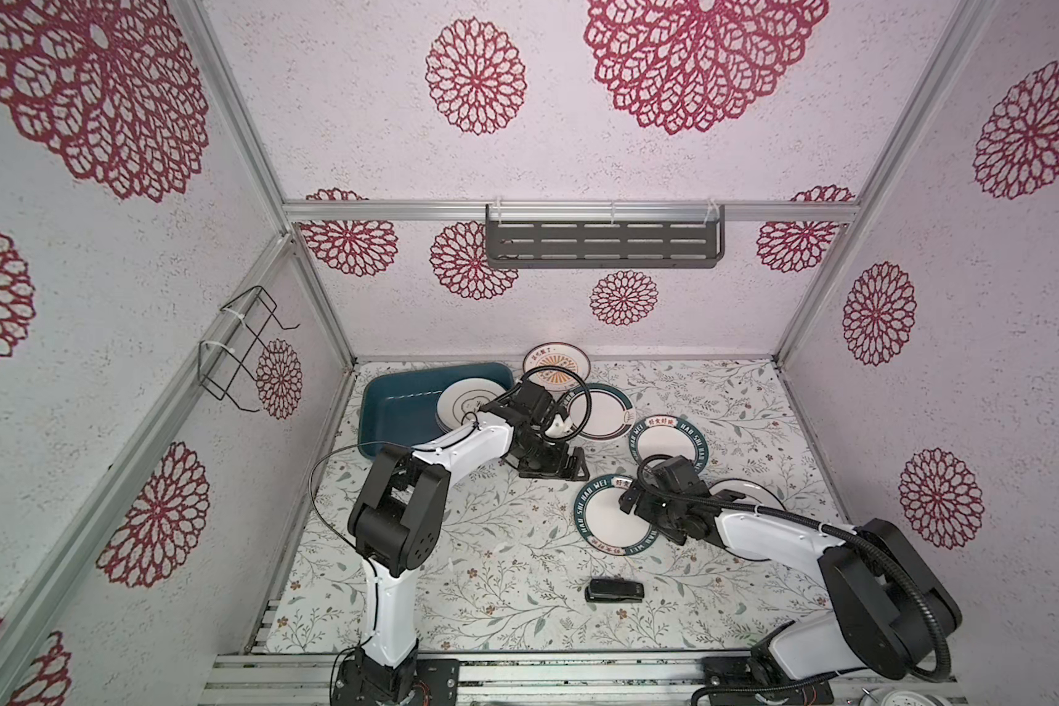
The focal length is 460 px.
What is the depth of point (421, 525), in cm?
52.1
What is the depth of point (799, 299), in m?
1.153
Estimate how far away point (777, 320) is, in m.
1.208
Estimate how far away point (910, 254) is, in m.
0.853
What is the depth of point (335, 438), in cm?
108.8
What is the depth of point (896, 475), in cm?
89.3
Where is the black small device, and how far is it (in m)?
(598, 589), 0.818 m
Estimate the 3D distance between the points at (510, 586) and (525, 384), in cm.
38.2
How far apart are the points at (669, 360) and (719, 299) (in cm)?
20.0
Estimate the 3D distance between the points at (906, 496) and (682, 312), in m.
0.618
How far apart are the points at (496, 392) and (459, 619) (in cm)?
52.0
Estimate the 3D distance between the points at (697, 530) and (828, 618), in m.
0.185
